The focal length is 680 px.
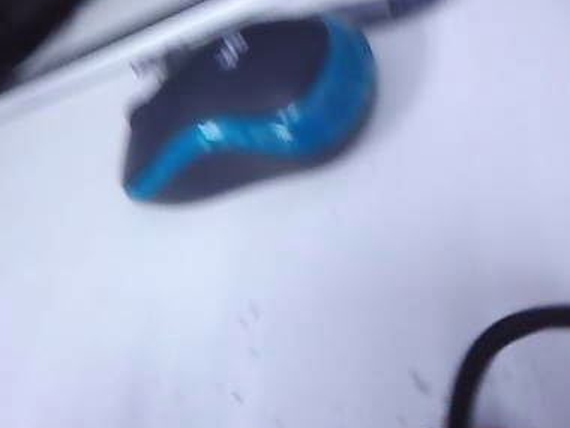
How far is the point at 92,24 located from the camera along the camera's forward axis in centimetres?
35.8

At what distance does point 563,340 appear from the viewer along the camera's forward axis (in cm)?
15.2

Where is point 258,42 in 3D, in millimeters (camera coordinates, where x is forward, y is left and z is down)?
(215, 8, -55)

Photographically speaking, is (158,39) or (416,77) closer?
(416,77)

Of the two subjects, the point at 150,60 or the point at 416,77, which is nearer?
the point at 416,77

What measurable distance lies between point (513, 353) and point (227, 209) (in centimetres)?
10.4

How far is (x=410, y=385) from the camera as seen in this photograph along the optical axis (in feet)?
0.533

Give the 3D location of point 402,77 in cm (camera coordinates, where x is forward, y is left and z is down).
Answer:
(22.0, -3.8, -4.4)

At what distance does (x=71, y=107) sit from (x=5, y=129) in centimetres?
4.8

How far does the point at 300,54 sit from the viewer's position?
0.205 meters

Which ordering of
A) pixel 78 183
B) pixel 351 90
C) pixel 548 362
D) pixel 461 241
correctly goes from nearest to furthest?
1. pixel 548 362
2. pixel 461 241
3. pixel 351 90
4. pixel 78 183

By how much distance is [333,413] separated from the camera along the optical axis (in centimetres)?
16.8

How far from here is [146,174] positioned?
0.726 feet

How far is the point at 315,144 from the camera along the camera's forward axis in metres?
0.199

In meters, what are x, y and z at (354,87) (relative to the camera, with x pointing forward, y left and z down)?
(0.201, -0.021, -0.037)

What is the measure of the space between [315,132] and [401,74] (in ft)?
0.143

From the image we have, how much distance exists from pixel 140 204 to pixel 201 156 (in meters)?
0.053

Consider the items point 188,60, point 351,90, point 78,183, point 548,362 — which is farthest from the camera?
point 78,183

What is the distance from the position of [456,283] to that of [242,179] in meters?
0.080

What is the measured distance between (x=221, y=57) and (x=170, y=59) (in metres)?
0.083

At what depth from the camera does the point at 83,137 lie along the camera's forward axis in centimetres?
30.3

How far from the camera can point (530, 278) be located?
0.163 m

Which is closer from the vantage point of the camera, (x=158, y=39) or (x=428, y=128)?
(x=428, y=128)
